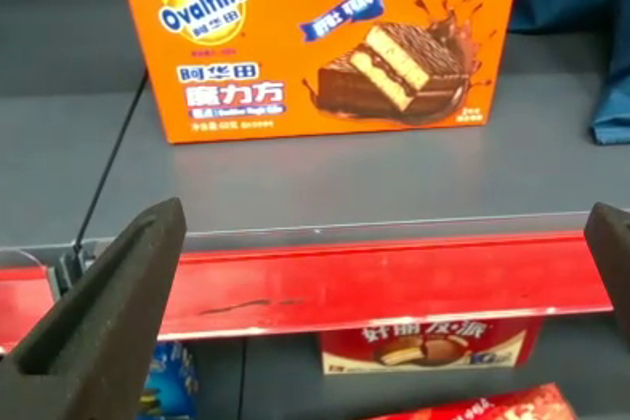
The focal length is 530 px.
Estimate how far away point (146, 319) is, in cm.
10.1
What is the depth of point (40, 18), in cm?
41.3
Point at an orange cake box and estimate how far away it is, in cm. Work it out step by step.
Pixel: (310, 40)
Endpoints: (141, 44), (502, 44)
Size in pixels = 502 - 141 = 361 px
Real size ≈ 18.0 cm
Depth = focal length * real size / size in pixels = 530 * 18.0 / 361 = 26.4 cm
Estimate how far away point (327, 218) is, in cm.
24.4
